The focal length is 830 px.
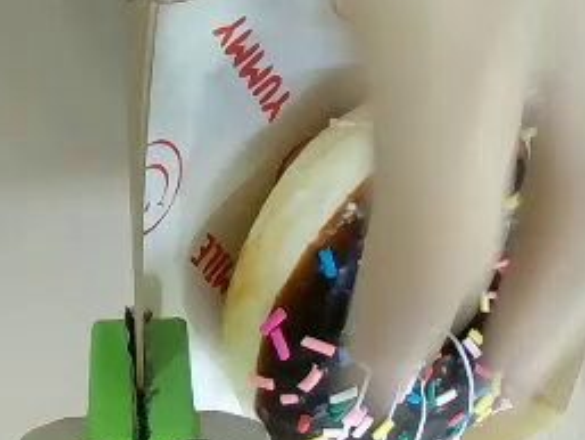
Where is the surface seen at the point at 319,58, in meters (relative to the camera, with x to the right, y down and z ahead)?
(0.005, -0.029, 0.148)

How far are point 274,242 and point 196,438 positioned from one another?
5.6cm

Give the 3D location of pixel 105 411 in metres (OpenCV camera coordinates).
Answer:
(-0.026, 0.029, 0.117)

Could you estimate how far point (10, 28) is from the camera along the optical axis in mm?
313

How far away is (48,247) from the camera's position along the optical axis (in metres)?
0.358

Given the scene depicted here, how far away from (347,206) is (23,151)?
0.216 metres

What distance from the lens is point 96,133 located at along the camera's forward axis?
0.343m

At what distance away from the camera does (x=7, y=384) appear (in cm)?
38.2

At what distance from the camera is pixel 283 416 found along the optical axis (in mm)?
176

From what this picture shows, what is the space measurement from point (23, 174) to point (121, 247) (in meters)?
0.057

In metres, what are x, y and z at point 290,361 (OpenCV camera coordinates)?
(0.000, 0.030, 0.172)

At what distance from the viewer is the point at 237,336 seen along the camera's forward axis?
6.62 inches

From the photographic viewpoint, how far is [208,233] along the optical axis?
154 millimetres

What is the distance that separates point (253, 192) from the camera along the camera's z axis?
15.7cm

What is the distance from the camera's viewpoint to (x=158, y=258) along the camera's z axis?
0.489ft
